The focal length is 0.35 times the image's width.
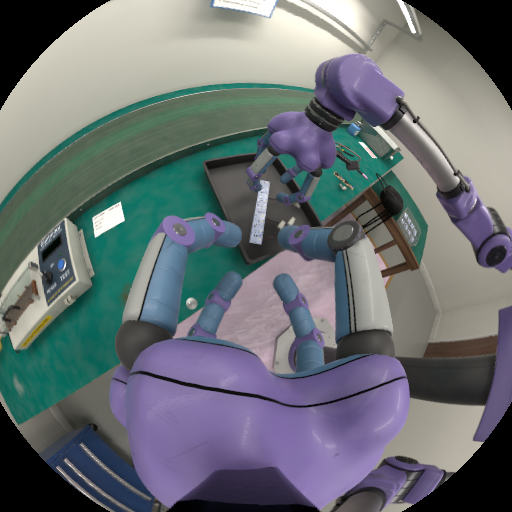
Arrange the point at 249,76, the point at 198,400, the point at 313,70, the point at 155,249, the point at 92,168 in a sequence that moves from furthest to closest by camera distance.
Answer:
the point at 313,70, the point at 249,76, the point at 92,168, the point at 155,249, the point at 198,400

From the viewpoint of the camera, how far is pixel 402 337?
133.6 cm

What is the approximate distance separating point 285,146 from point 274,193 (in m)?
0.221

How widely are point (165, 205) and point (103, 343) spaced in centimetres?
34.0

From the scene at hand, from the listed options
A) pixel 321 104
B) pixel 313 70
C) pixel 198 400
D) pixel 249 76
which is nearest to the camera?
pixel 198 400

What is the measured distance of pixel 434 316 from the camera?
1.636m

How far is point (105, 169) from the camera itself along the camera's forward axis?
1.049 feet

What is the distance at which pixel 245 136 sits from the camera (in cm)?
49.7

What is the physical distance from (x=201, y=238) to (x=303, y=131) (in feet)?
0.734

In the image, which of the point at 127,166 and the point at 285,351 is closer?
the point at 127,166

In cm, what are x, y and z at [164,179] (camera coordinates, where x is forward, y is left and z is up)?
(38.5, 23.5, 19.6)

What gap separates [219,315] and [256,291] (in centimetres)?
97.5

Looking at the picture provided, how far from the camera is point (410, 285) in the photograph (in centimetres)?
159.6

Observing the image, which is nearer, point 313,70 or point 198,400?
point 198,400

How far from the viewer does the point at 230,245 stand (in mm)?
148

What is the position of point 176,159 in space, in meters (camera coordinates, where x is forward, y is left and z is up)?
(0.410, 0.221, 0.268)

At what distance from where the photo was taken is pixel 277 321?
1.091 m

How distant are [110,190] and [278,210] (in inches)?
17.50

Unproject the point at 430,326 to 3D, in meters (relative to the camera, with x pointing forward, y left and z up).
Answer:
(1.547, -2.557, -1.033)

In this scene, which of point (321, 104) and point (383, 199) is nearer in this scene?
point (321, 104)

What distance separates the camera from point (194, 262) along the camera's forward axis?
1.131ft

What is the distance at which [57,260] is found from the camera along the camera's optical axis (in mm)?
205

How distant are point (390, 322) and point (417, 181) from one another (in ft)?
7.843
